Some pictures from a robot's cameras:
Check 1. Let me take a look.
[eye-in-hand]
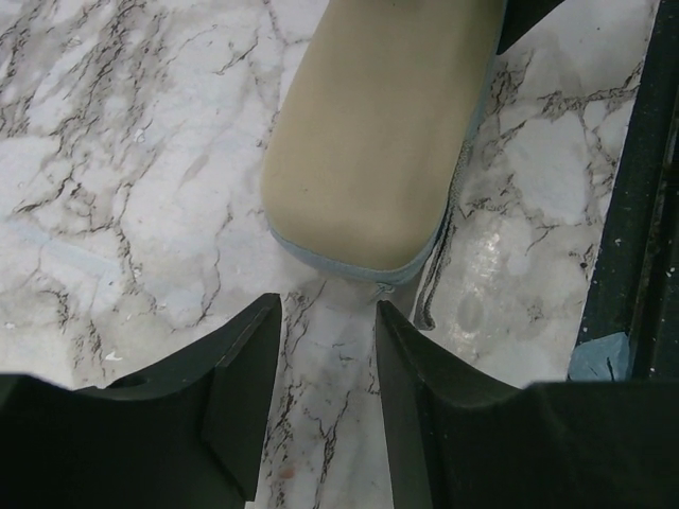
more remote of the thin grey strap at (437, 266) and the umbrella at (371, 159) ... The thin grey strap.
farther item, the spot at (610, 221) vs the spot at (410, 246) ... The spot at (610, 221).
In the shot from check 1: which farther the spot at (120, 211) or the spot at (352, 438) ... The spot at (120, 211).
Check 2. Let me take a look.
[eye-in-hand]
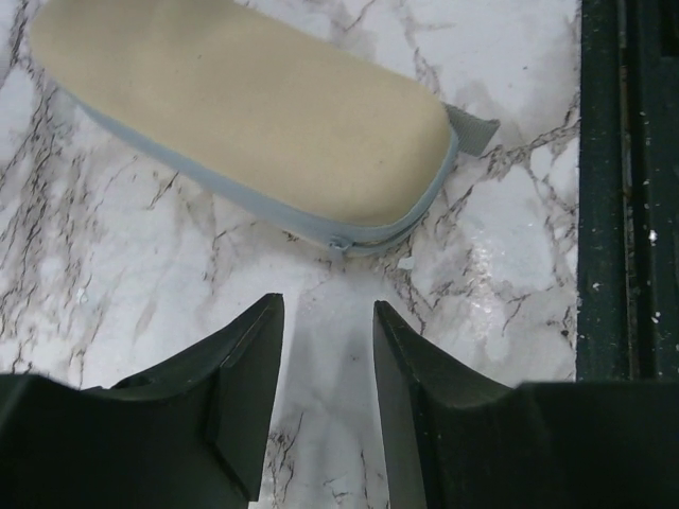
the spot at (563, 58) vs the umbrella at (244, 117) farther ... The spot at (563, 58).
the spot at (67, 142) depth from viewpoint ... 21.2 cm.
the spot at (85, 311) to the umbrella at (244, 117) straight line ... 11.6 cm.
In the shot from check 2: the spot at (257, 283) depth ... 18.4 cm.
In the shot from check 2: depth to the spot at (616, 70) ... 20.6 cm.
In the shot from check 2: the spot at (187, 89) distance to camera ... 14.9 cm.
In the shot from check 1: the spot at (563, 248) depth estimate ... 18.2 cm.
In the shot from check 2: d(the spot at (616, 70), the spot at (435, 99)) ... 12.5 cm.
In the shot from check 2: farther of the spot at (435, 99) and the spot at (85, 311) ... The spot at (85, 311).
